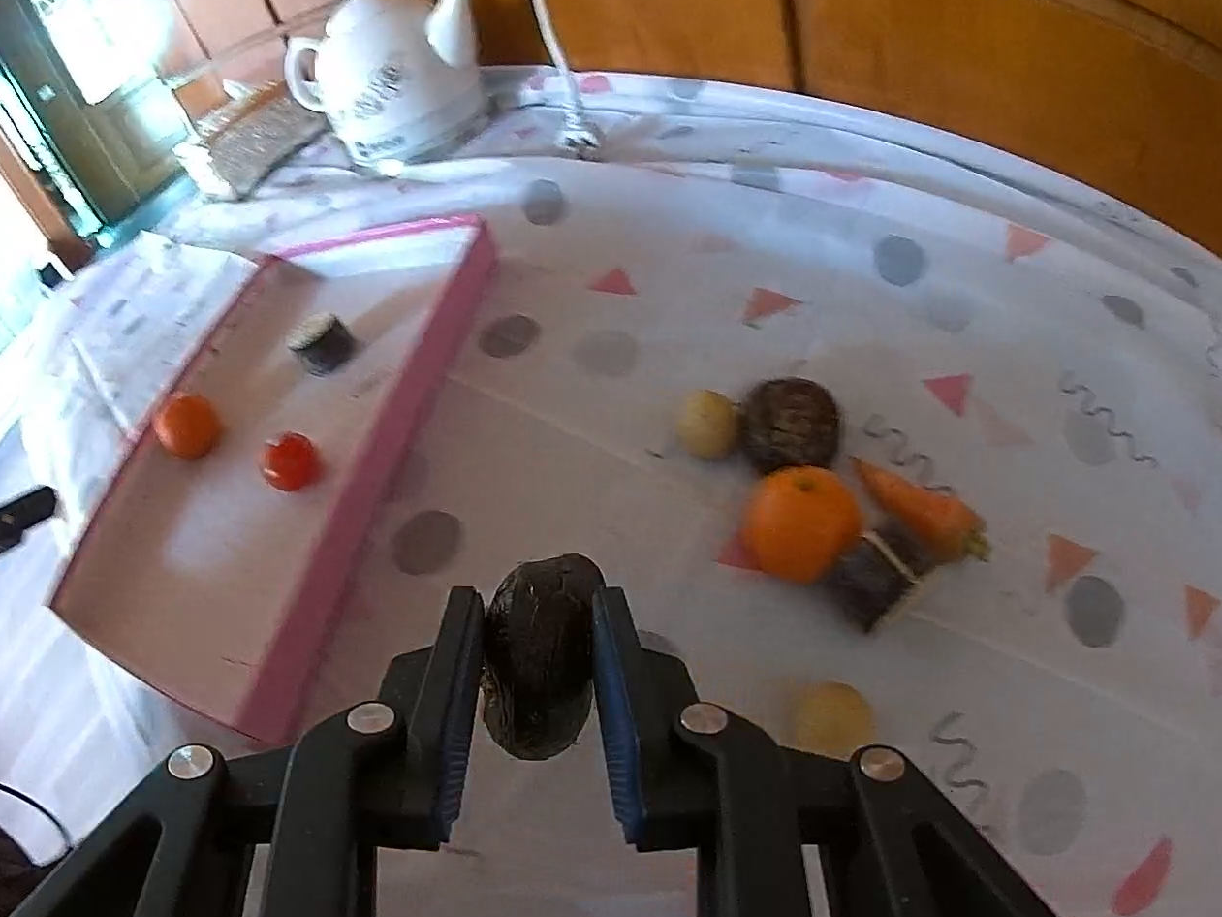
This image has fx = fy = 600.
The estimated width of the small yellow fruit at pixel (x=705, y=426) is 2.4 centimeters.
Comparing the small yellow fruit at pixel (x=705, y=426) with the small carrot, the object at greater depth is the small yellow fruit.
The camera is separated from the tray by 26.5 centimeters.
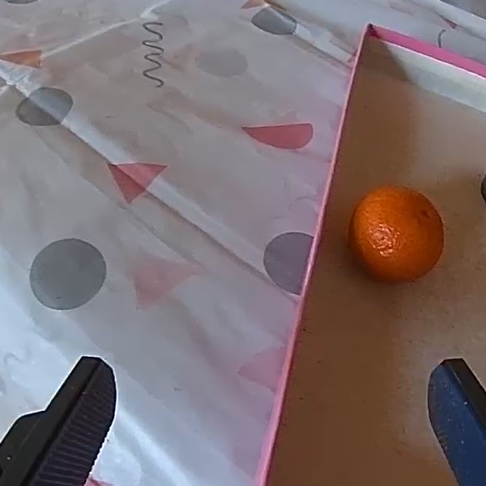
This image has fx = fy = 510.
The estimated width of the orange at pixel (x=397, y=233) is 3.8 centimeters.
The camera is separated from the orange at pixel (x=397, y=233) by 18.9 centimeters.
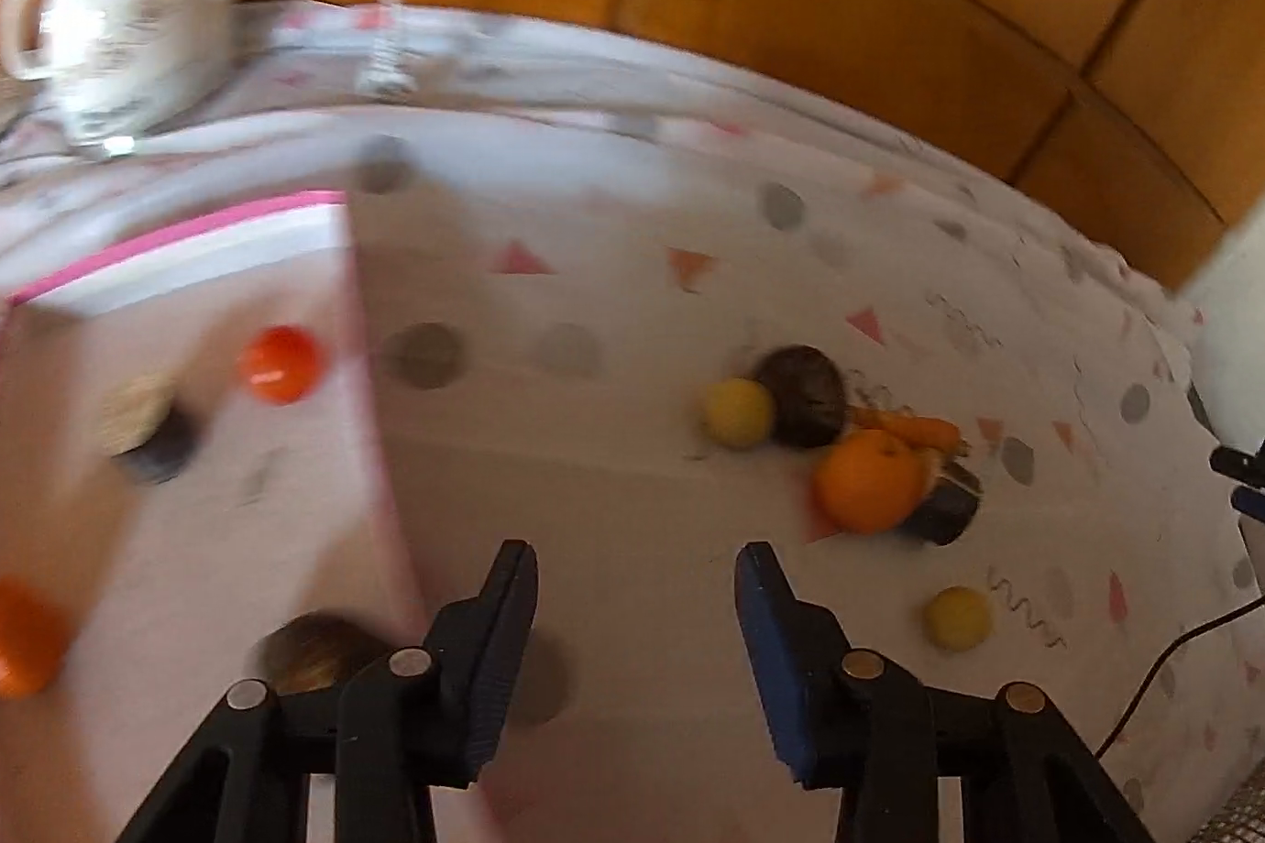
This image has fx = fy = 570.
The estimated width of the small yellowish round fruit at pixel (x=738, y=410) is 2.8 centimeters.
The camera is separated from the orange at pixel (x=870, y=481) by 19.5 centimeters.
